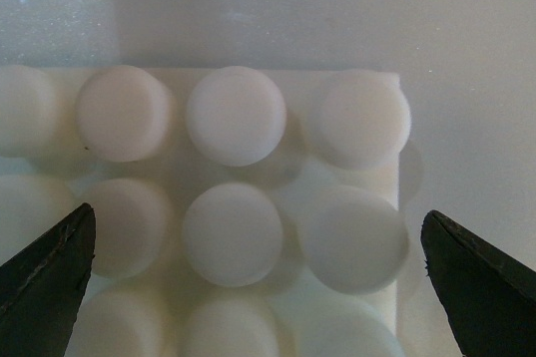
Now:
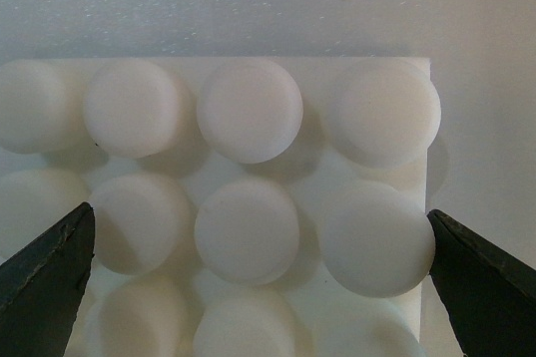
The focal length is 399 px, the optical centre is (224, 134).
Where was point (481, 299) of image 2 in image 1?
on the gripper
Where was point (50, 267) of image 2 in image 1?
on the gripper
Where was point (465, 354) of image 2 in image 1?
on the gripper
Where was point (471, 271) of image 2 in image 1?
on the gripper
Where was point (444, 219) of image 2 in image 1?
on the gripper
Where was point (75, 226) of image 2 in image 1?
on the gripper
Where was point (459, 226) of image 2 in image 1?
on the gripper
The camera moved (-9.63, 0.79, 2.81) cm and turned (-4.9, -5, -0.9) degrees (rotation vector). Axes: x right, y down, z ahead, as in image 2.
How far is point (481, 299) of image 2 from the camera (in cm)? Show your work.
Match in image 1: it moves with the camera, so can't triangulate
Depth: about 8.0 cm
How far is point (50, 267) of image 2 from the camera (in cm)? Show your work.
Match in image 1: it moves with the camera, so can't triangulate
Depth: about 7.8 cm
